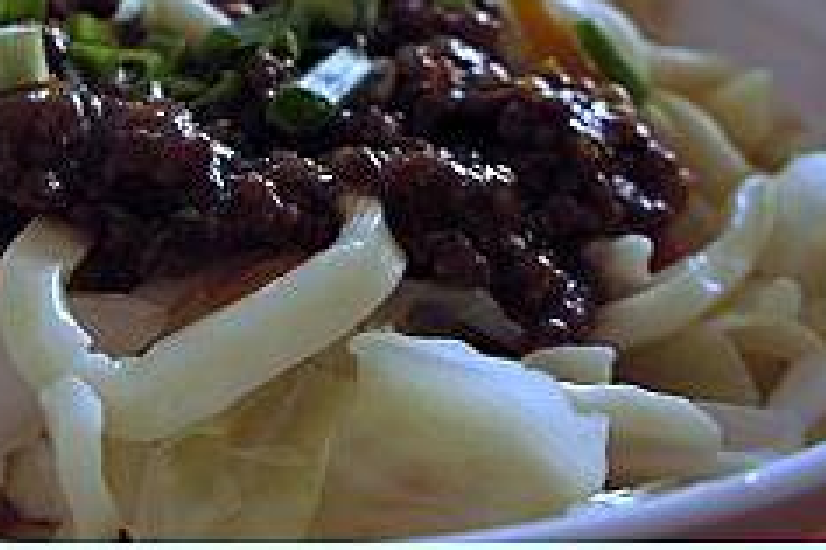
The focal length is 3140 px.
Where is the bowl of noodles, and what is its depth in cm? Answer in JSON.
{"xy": [208, 152], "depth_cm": 27.2}
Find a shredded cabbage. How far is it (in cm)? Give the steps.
Pixel: (453, 443)
Endpoints: (334, 446), (607, 439)
Apparent span = sqrt((607 - 334)^2 + (446 - 439)^2) = 273 px
Real span ≈ 2.3 cm
Depth = focal length * real span / apparent span = 3140 * 2.3 / 273 = 26.5 cm
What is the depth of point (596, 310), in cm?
28.3
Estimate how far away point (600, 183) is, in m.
0.282
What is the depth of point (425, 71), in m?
0.285
